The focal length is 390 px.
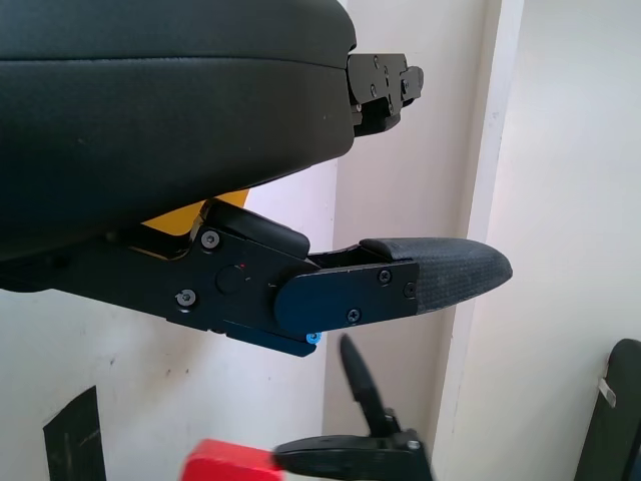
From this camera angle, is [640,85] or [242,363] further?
[640,85]

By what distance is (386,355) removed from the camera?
777mm

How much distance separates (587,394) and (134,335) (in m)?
1.090

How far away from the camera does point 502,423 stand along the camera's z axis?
37.69 inches

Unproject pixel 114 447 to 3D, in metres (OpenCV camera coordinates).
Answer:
(-0.114, 0.117, 0.217)

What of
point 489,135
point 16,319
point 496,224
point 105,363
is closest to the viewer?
point 16,319

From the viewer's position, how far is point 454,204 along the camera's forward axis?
0.683m

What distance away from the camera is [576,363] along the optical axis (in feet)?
2.994

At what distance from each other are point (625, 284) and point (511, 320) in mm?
252

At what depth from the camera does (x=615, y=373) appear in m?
0.909

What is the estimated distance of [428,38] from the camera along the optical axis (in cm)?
61.9

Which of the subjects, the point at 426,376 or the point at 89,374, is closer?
the point at 89,374

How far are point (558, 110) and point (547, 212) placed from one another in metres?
0.198

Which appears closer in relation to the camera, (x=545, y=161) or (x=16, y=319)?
(x=16, y=319)

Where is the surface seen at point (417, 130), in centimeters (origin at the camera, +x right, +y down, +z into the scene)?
(16.4, -17.9, 65.9)

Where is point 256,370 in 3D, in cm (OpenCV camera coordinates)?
(-6.8, 14.4, 42.4)

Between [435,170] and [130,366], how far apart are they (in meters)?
0.575

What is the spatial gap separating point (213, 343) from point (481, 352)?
0.754 metres

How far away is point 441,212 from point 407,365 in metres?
0.312

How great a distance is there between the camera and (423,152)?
0.667 meters

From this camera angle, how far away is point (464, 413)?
94.5cm

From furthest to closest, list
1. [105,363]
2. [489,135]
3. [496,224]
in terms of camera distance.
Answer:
1. [496,224]
2. [489,135]
3. [105,363]

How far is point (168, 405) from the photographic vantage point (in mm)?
264
